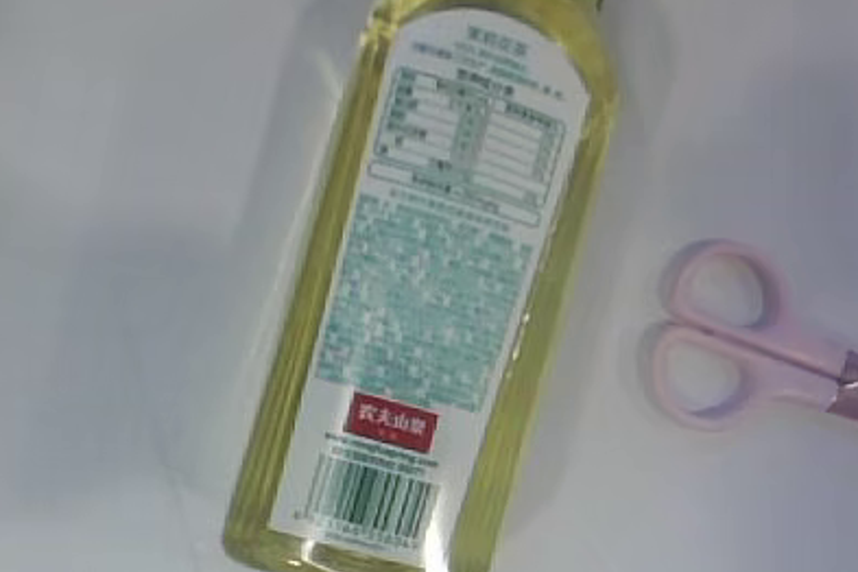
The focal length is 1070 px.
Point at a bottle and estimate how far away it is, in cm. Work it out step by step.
Position in the image: (479, 110)
Edge pixels: (313, 220), (563, 290)
Size in the image = √((563 - 313)² + (290 - 220)²) = 260 px
Real size ≈ 5.6 cm
Depth = focal length · real size / size in the image = 1070 · 5.6 / 260 = 23.0 cm
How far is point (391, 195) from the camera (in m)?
0.226
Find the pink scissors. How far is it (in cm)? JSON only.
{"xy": [784, 361], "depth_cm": 30.1}
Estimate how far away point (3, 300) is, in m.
0.271
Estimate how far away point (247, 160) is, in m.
0.280
